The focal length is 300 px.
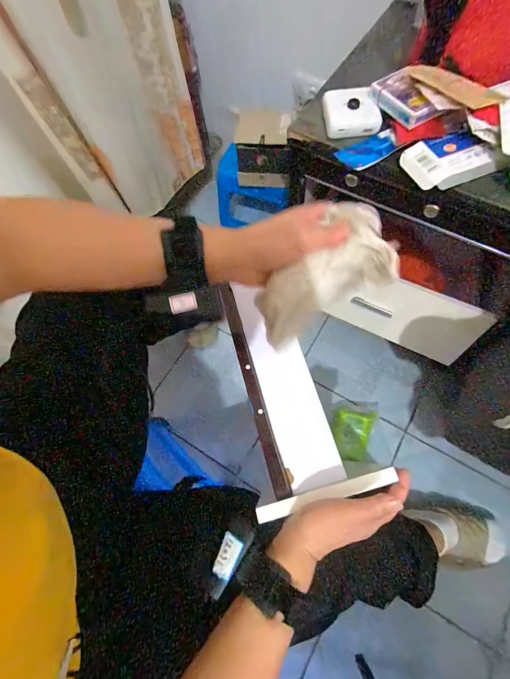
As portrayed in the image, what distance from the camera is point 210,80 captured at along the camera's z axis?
885 millimetres

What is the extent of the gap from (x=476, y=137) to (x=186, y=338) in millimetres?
690

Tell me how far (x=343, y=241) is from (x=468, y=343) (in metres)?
0.509

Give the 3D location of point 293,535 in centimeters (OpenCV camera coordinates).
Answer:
(3.7, 19.0, 28.8)

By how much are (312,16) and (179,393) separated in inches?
38.76

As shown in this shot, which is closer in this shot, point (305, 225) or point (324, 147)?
point (305, 225)

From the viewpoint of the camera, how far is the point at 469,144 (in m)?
0.365

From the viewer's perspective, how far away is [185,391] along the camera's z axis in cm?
80.0

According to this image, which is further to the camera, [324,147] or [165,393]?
[165,393]

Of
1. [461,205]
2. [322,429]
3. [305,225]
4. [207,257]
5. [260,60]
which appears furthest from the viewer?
[260,60]

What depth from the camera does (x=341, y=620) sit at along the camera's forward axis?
25.42 inches

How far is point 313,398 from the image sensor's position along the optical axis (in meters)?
0.382

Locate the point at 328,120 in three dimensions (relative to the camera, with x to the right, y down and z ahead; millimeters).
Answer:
(102, -306, 415)

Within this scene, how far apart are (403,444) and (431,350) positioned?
0.235m

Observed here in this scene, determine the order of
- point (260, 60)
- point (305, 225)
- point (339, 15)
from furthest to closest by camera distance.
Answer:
point (260, 60) → point (339, 15) → point (305, 225)

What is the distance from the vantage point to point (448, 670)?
21.30 inches

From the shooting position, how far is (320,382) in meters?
0.768

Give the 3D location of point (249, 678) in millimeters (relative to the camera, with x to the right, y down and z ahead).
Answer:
(-4, 272, 239)

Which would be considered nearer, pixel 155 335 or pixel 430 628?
pixel 155 335

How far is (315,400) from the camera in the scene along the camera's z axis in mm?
381

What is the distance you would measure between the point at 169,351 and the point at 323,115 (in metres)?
0.620

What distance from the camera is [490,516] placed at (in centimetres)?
61.9

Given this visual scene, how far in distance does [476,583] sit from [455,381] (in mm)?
412
